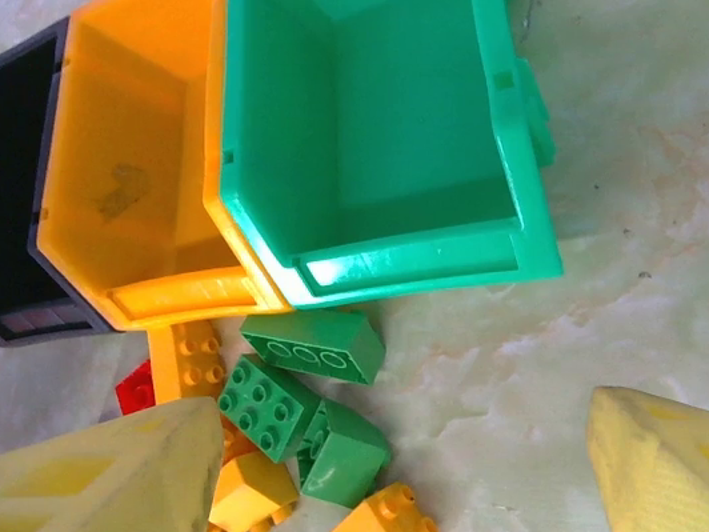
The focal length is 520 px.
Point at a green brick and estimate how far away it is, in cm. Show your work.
Location: (320, 343)
Edge pixels: (241, 328), (385, 352)
Size in the image = √((385 - 241)² + (352 - 328)²) = 146 px
True size ≈ 7.1 cm
Distance from the camera = focal length · true size / size in the image = 520 · 7.1 / 146 = 25.3 cm
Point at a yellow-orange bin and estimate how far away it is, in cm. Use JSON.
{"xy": [128, 230], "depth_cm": 29.1}
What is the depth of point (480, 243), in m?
0.198
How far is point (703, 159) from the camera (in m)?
0.208
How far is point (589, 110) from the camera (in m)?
0.232
